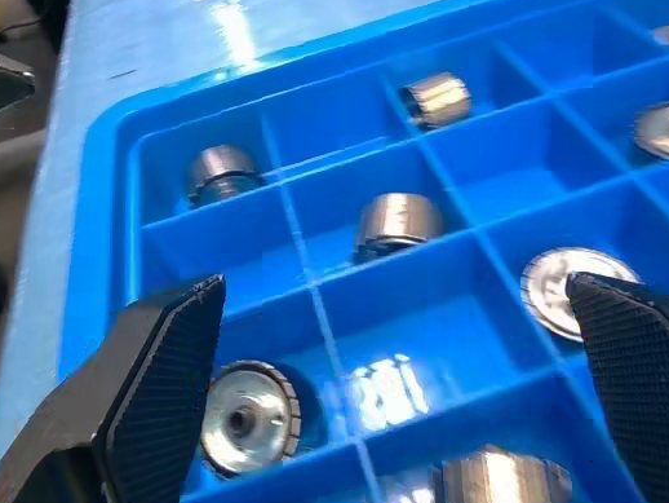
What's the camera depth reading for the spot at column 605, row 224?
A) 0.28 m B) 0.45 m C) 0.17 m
C

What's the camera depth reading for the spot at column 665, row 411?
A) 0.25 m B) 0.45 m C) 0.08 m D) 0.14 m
C

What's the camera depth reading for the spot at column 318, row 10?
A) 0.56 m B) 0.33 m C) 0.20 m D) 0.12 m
B

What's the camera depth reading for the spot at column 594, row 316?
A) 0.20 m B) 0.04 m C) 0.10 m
C

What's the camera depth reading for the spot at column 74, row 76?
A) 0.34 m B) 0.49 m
A

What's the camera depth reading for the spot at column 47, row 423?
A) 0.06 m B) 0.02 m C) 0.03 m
A

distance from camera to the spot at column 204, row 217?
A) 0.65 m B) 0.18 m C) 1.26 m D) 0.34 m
B

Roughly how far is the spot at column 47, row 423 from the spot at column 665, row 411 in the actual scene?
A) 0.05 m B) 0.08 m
B

